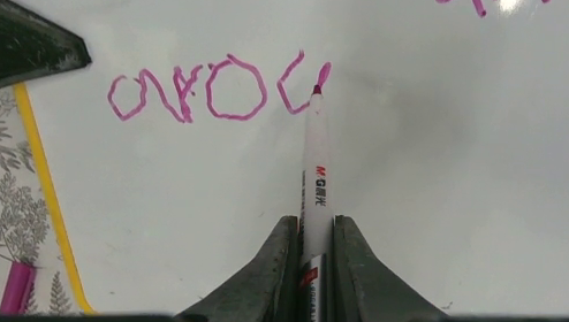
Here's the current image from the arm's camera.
The point at column 529, row 146 sits 20.0 centimetres from the camera.
The distance of the point at column 73, row 276 from the point at column 488, row 63 is about 24.6 centimetres.
Of the point at column 93, row 244 and the point at column 488, row 63, the camera is closer to the point at column 488, row 63.
From where the picture was taken, the point at column 19, row 56 is about 21.4 centimetres away.
The Euclidean distance from the point at column 372, row 90 to the point at column 19, row 56 measures 14.7 centimetres.
